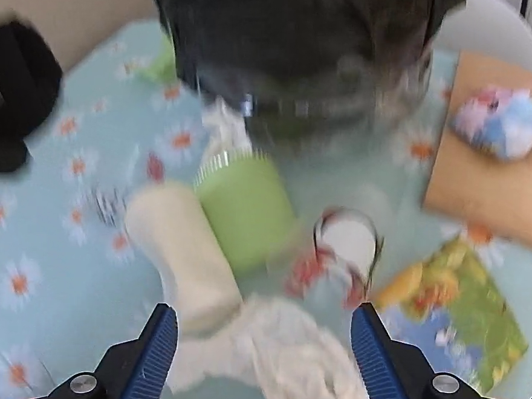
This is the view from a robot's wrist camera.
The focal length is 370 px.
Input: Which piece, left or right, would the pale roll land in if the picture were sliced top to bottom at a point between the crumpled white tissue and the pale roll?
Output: left
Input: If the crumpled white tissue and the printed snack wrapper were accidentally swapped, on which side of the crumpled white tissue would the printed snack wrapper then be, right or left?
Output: left
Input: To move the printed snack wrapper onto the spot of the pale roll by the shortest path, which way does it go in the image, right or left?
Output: left
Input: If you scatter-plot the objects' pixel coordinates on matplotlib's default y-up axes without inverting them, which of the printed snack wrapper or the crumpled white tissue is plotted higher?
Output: the crumpled white tissue
